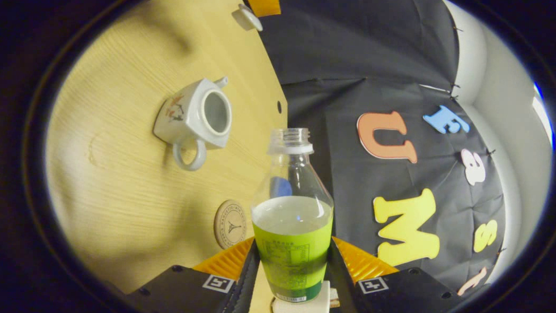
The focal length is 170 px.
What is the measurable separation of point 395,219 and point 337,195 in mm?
243

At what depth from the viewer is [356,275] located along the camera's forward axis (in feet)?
0.213

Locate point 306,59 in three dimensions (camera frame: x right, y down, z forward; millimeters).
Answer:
(137, -606, 813)

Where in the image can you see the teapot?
(195, 115)

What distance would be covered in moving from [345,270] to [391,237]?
1.815 feet

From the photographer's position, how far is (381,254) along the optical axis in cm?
40.7

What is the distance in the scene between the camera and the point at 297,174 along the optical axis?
0.105 metres

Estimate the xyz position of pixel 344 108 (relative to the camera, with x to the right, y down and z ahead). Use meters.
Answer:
(0.297, -0.259, 0.738)

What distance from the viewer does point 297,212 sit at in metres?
0.095

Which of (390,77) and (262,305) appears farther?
(390,77)

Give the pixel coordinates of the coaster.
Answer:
(230, 224)

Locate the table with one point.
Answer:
(115, 191)

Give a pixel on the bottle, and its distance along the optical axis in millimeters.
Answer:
[292,224], 92 millimeters

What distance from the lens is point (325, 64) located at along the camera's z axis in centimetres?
79.4

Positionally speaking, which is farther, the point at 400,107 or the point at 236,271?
the point at 400,107

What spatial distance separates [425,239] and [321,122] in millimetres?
707

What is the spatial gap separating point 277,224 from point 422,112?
0.938 meters

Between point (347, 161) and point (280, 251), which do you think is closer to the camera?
point (280, 251)

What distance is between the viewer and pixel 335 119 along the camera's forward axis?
0.749 metres

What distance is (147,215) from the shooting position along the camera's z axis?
118 mm

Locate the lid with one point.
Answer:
[248,16]

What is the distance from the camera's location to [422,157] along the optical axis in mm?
576
